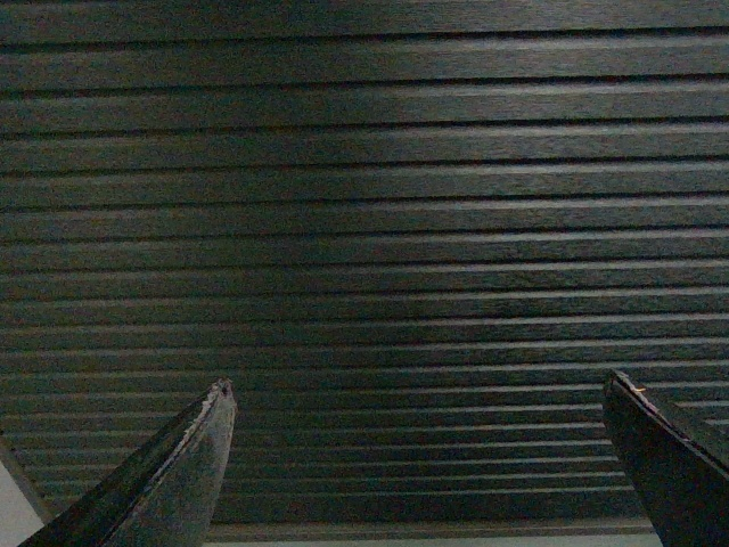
> Is pixel (445, 512) set back farther from the camera than pixel (18, 74)? Return JSON.
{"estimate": true}
> Is pixel (558, 340) set back farther from the camera than pixel (641, 59)? Return JSON.
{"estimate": true}
> Is pixel (521, 287) set back farther from the camera than pixel (419, 441)? Return JSON.
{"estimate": false}
> depth from camera for pixel (155, 365)
Use cm. Return JSON.
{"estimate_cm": 35.1}
> How far is pixel (445, 512) away from pixel (419, 441) in cm? Return JSON.
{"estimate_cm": 11.1}
